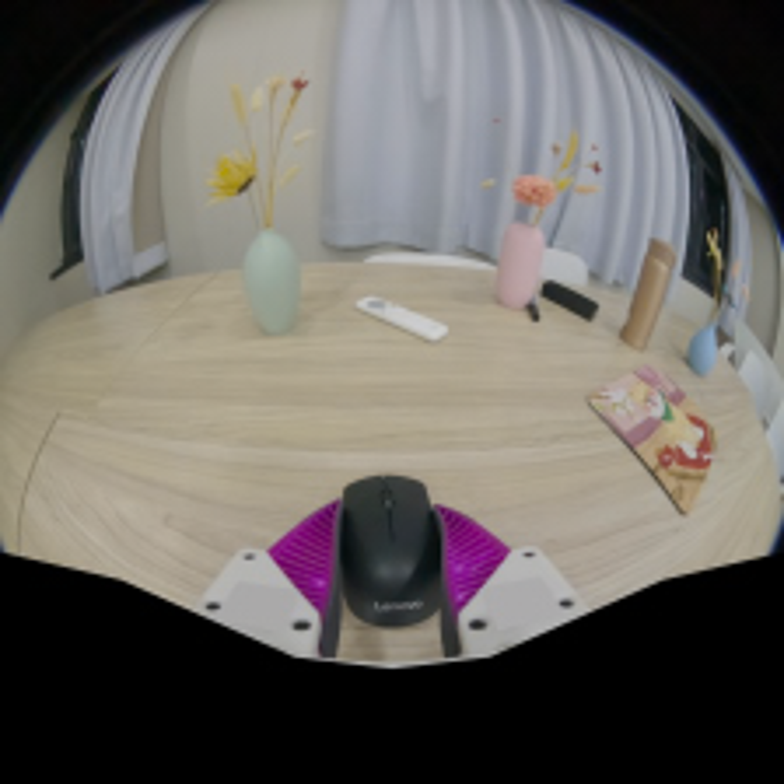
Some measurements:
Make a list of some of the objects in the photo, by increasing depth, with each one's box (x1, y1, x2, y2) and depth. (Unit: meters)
- yellow flower: [206, 154, 256, 203]; 0.235 m
- green vase: [245, 228, 301, 336]; 0.307 m
- white remote control: [357, 298, 448, 343]; 0.424 m
- pink vase: [497, 224, 546, 308]; 0.427 m
- black rectangular object: [542, 280, 598, 322]; 0.496 m
- white chair: [542, 248, 588, 287]; 0.981 m

